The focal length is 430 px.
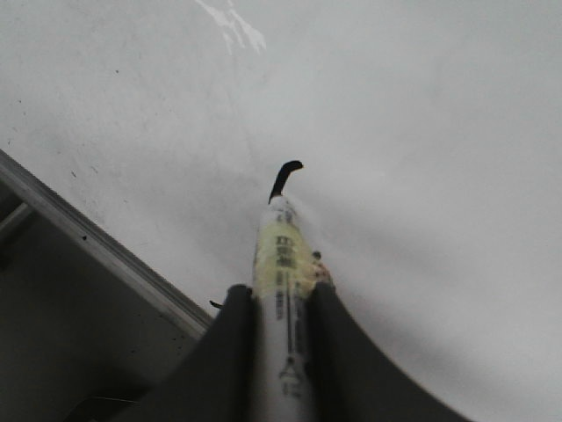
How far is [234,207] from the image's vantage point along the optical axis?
218 millimetres

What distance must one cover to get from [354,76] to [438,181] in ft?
0.178

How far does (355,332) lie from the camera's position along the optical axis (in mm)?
88

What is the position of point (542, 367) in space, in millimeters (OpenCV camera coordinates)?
(102, 66, 171)

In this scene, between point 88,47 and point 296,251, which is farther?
point 88,47

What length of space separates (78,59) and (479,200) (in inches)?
8.67

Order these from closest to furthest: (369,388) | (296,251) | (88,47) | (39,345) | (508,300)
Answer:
(369,388), (296,251), (508,300), (88,47), (39,345)

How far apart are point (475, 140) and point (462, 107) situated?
0.52 inches

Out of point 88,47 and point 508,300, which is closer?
point 508,300

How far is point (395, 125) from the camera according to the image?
0.174 metres

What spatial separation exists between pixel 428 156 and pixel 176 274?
15.3cm

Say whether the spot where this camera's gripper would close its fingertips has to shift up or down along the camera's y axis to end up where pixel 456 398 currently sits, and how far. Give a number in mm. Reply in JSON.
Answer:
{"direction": "down", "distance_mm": 55}

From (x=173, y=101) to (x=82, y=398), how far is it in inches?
45.05

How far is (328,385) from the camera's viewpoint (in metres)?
0.079

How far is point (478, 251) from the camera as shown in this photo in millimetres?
171

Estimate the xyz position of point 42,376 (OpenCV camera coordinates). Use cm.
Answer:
(-63.7, 46.0, 114.1)

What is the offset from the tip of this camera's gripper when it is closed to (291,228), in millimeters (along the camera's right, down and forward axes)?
(2, -23, 31)

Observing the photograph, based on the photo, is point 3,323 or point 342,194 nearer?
point 342,194

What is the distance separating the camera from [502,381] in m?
0.179

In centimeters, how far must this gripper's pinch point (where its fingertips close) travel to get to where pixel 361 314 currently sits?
9.4

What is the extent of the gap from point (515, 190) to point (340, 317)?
10.4 cm

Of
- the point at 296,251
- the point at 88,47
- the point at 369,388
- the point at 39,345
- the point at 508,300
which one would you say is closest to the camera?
the point at 369,388

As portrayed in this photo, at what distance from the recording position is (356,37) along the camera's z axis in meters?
0.174

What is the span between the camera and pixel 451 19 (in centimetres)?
15.8

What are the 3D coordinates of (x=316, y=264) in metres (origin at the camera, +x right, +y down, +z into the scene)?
(0.015, 0.030, 0.205)

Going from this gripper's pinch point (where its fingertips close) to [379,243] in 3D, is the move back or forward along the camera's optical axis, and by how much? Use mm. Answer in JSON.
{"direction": "forward", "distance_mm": 71}

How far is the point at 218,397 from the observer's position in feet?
0.219
